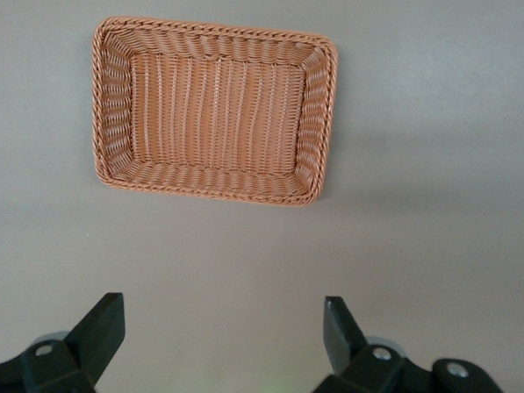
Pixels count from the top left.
**Given the gripper's current pointing direction, how far ahead of the fingertips is the basket at x=218, y=29?
(A) 50 cm
(B) 32 cm**
B

**how much do we shift the wrist sideways to center the fingers on the basket at x=218, y=29
(A) 3 cm right
(B) 3 cm left**
B

